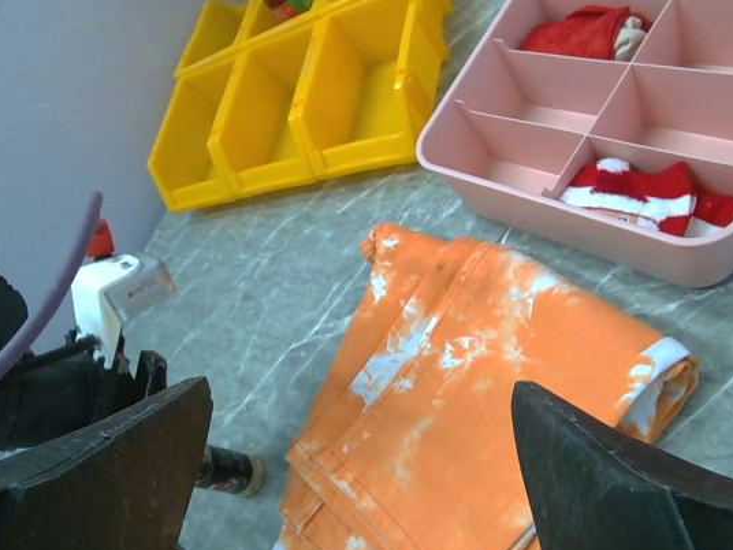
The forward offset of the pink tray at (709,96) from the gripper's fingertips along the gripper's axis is 26.2 cm.
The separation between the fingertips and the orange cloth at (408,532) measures 25.0 cm.
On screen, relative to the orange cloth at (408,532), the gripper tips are higher.
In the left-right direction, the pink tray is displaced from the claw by 22.3 cm right.
